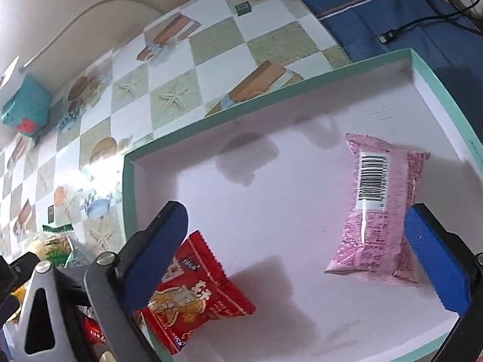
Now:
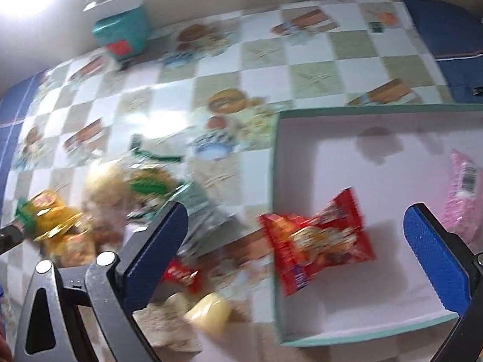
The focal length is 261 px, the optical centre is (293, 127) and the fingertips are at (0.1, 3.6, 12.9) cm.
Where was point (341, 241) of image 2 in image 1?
[191, 300]
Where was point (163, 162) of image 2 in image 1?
[62, 231]
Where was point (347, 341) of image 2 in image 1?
out of view
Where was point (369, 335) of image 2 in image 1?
out of view
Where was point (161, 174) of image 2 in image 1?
[61, 244]
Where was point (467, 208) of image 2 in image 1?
[374, 226]
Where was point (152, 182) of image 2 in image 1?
[57, 253]
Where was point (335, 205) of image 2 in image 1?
[180, 257]
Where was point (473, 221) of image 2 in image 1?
[387, 245]
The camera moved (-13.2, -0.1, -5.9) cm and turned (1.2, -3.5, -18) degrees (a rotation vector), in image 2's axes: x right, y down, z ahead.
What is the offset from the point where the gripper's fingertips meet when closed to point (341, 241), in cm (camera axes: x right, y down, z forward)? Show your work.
Match in image 1: (191, 300)
Lens distortion: too large to triangulate
Estimated depth: about 19.7 cm
Right of the camera: about 3.9 cm
Down from the camera: about 9.4 cm
Offset = (right, down, depth) - fingertips = (3.9, 9.4, 19.7) - (0.1, 3.6, 12.9) = (3.8, 5.8, 6.8) cm
Would the fingertips close on that exact spot? no
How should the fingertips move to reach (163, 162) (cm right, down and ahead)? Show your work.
Match in image 1: (62, 231)
Lens distortion: too large to triangulate
Estimated depth: about 26.2 cm
Right of the camera: about -14.5 cm
Down from the camera: about 3.9 cm
Offset = (right, down, depth) - fingertips = (-14.5, 3.9, 26.2) - (0.1, 3.6, 12.9) = (-14.6, 0.3, 13.3) cm
Would the fingertips close on that exact spot? no
